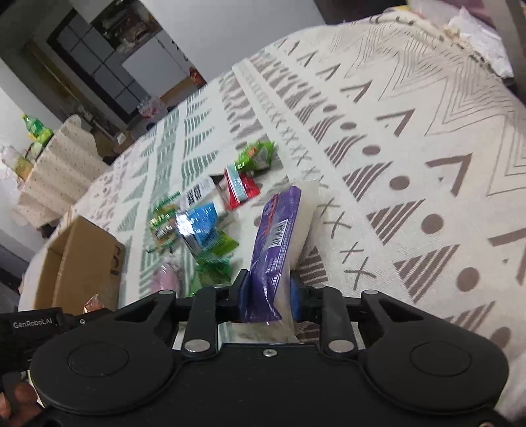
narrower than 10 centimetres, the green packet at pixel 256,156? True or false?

True

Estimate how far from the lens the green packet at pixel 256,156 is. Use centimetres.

Roughly 24.8 centimetres

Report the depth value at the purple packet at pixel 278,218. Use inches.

Roughly 5.9 inches

